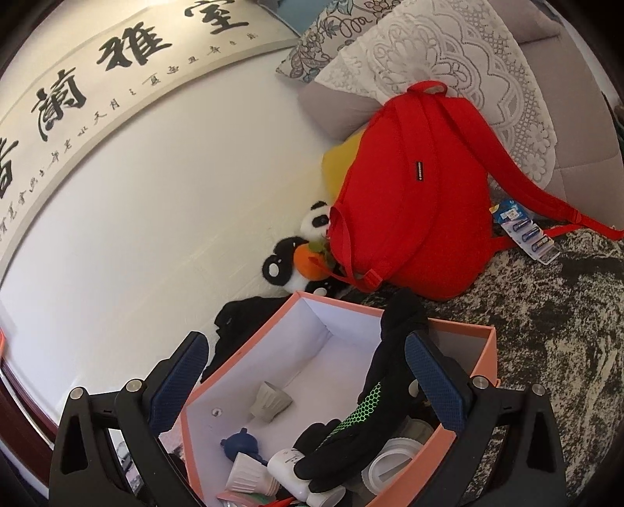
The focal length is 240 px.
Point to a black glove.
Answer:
(374,394)

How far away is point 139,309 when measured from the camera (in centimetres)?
60.2

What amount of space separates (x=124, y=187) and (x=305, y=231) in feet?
1.963

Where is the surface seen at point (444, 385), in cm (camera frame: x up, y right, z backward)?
(-4.2, 4.8, -6.7)

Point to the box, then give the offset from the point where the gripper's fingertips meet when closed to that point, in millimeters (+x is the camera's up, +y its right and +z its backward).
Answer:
[490,359], offset (-43, 155, -20)

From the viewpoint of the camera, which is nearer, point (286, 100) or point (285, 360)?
point (285, 360)

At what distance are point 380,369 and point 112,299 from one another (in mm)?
770

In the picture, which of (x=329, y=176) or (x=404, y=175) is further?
(x=329, y=176)

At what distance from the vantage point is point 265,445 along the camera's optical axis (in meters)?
0.321

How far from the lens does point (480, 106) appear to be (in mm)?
344

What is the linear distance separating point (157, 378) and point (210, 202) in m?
0.705

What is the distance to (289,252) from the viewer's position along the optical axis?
2.091 feet

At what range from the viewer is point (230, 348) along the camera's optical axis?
26.04 inches

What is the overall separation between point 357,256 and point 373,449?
1.162ft

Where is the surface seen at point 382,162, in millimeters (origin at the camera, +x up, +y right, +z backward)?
(207, 151, -435)

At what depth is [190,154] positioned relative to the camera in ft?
2.102

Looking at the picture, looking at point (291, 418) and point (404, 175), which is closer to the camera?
point (291, 418)

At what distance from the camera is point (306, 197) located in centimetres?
82.0

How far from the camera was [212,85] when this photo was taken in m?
0.639
